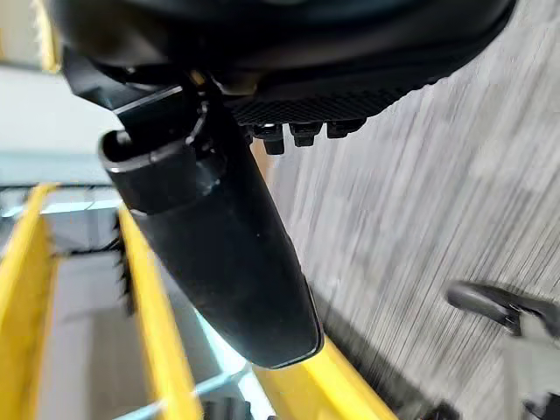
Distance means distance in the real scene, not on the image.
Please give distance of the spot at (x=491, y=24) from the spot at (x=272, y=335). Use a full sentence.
As the crow flies, the spot at (x=491, y=24) to the spot at (x=272, y=335) is 3.5 in.

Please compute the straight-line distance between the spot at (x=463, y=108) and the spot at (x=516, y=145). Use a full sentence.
The spot at (x=463, y=108) and the spot at (x=516, y=145) are 5.4 in apart.

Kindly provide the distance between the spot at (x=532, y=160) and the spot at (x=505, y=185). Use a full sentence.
Going straight from the spot at (x=532, y=160) to the spot at (x=505, y=185) covers 2.4 in.

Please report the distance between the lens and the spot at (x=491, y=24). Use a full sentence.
The distance from the camera to the spot at (x=491, y=24) is 1.7 in.

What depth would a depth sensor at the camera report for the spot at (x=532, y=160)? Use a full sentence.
Measured from the camera, the spot at (x=532, y=160) is 19.2 in away.

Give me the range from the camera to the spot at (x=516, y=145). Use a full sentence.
The spot at (x=516, y=145) has a depth from the camera of 20.0 in.

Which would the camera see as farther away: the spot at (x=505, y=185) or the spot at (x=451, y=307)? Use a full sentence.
From the camera's viewpoint, the farther of the spot at (x=505, y=185) and the spot at (x=451, y=307) is the spot at (x=451, y=307).

